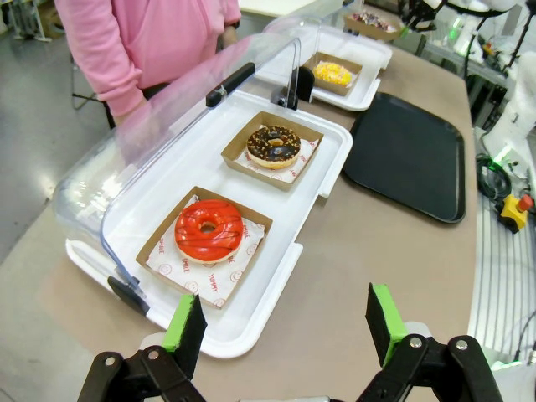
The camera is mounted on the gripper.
How wide should I open the fingers to get around the red donut at pixel x=209, y=226, in inches? No need to be exact. -> Probably around 4 inches.
Report the depth value at the white tray at pixel x=235, y=327. Answer in inches. No need to be exact. -> About 14 inches from the camera.
Need depth of the red donut at pixel x=209, y=226 from the camera. Answer in inches. No need to be exact. -> About 16 inches.
From this vantage point, how far off is the cardboard holder at pixel x=266, y=119, in inches? No need to be exact. -> The depth is 22 inches.
